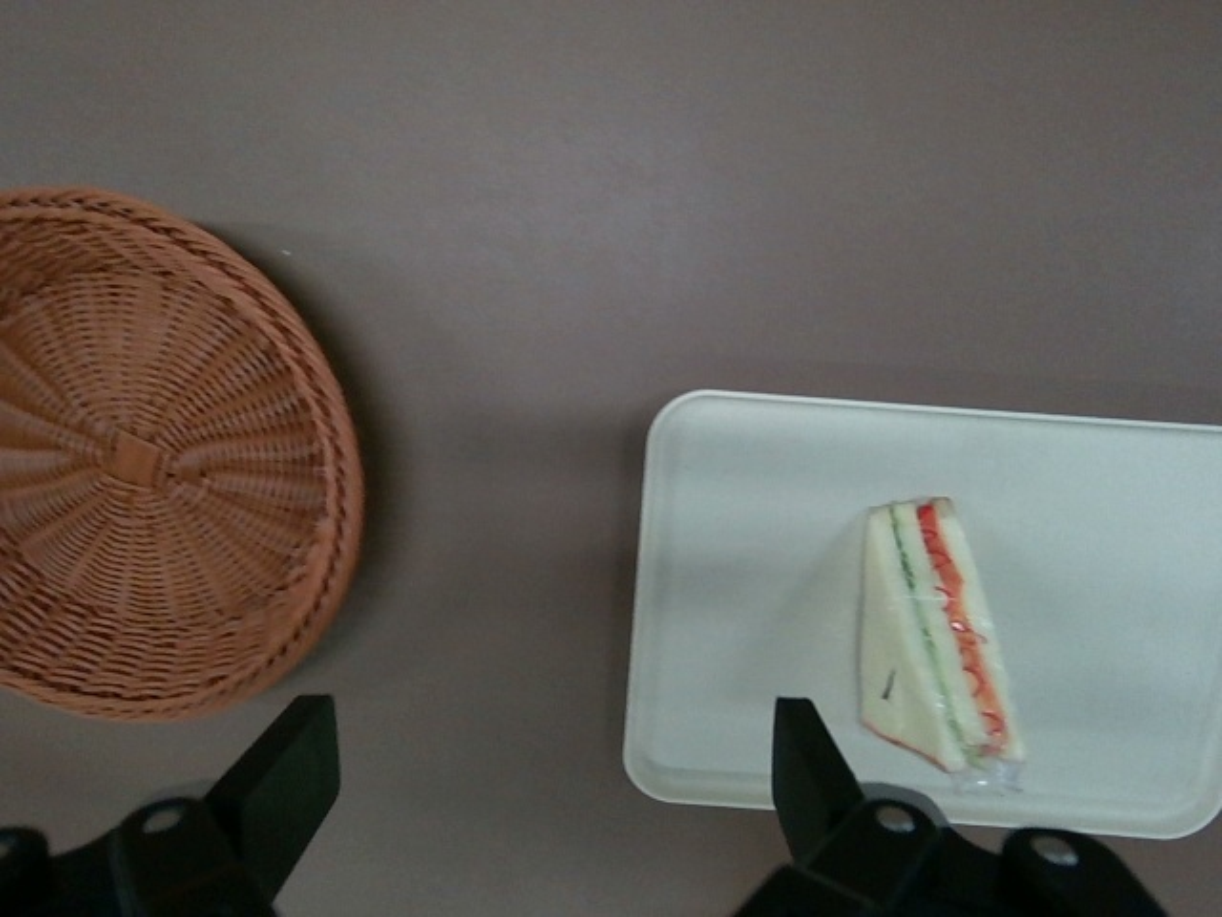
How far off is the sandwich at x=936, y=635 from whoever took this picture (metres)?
0.388 metres
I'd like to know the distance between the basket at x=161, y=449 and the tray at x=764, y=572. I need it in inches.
14.3 inches
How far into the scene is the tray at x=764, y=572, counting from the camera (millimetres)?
449 millimetres
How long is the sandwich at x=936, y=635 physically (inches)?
5.8 inches
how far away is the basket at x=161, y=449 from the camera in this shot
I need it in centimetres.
42.9 centimetres
